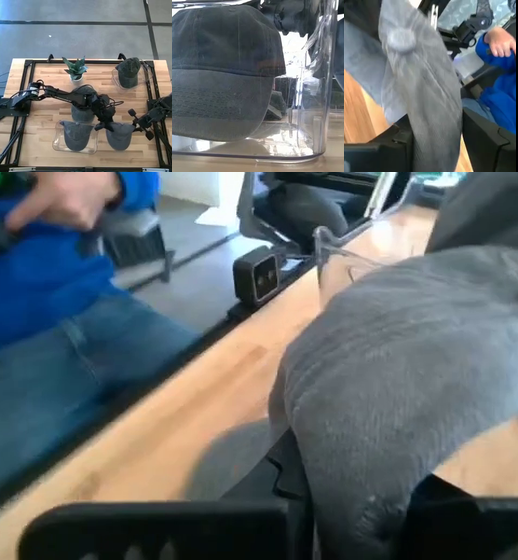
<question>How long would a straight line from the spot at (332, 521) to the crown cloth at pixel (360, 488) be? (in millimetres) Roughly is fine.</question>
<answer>9 millimeters</answer>
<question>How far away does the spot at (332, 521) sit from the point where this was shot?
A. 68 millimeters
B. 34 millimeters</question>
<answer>A.</answer>
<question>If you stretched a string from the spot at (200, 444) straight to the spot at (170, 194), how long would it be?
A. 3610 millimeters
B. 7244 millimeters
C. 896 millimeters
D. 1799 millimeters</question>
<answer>A.</answer>
